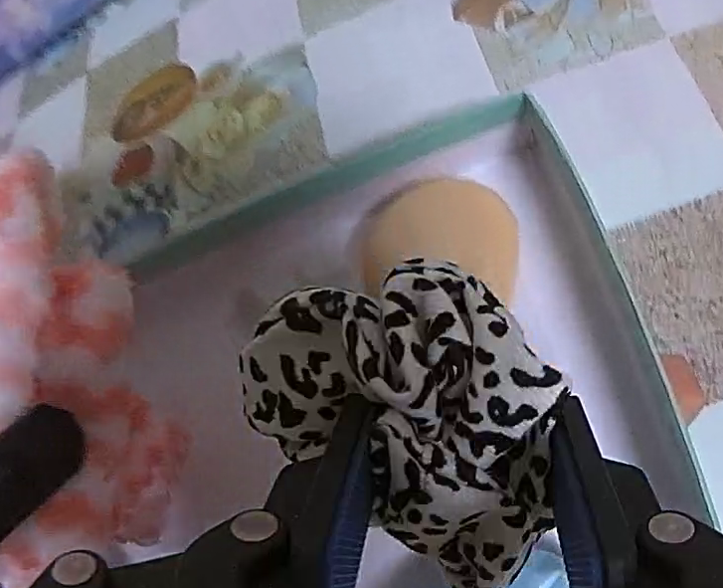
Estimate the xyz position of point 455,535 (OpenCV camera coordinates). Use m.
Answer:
(0.017, 0.048, 0.113)

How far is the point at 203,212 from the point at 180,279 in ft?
0.092

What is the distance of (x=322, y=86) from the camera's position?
0.229 m

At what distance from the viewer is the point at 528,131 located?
0.177 m

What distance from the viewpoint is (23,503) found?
11.8 cm

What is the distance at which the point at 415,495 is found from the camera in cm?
11.1

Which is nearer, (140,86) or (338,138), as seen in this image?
(338,138)

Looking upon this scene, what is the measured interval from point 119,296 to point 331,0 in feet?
0.534

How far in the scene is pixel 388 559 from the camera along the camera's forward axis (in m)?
0.174

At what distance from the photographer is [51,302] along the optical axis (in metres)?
0.135

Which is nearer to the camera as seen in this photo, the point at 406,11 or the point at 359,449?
the point at 359,449

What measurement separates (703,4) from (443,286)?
0.528 feet

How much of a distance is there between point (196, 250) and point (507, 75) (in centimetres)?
13.3

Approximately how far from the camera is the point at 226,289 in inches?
8.70

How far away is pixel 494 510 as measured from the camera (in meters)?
0.109

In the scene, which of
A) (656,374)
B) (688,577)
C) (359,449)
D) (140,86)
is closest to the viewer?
(688,577)

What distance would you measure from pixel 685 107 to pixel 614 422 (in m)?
0.105

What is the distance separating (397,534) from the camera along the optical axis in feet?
0.388

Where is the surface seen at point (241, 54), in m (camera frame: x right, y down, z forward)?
(-0.056, -0.104, 0.253)

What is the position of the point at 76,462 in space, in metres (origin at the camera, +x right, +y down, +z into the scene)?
(-0.070, 0.041, 0.134)

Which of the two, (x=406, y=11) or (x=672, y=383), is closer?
(x=672, y=383)

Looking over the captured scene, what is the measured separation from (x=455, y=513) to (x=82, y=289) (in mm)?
102

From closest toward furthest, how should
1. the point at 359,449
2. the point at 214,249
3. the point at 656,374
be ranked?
the point at 359,449 < the point at 656,374 < the point at 214,249
